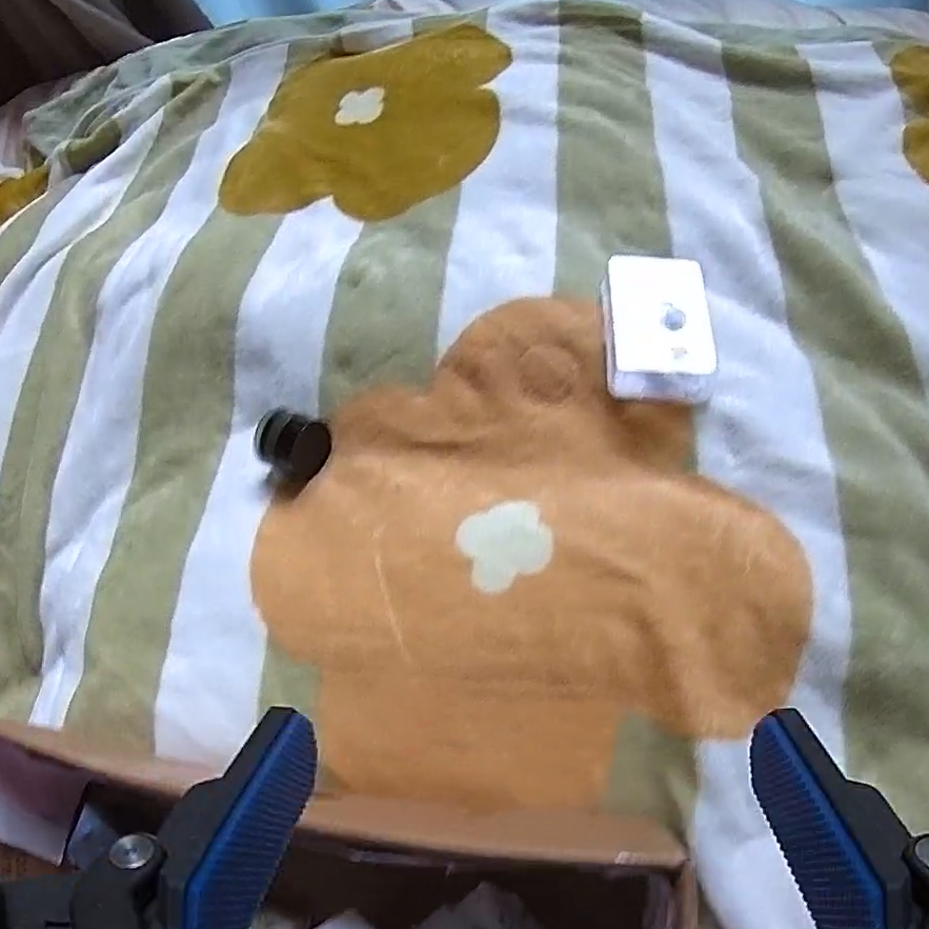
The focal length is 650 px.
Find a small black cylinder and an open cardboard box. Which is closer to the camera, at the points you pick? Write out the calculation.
Small black cylinder: pixel (294, 450), depth ≈ 33.2 cm
Open cardboard box: pixel (484, 841), depth ≈ 17.3 cm
Depths: 17.3 < 33.2
Closer to the camera: open cardboard box
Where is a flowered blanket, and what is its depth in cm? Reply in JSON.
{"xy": [894, 504], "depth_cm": 26.9}
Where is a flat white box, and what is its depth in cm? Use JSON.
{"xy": [658, 327], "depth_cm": 30.8}
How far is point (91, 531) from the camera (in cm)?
35.6
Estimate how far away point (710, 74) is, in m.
0.42
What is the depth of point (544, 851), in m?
0.17
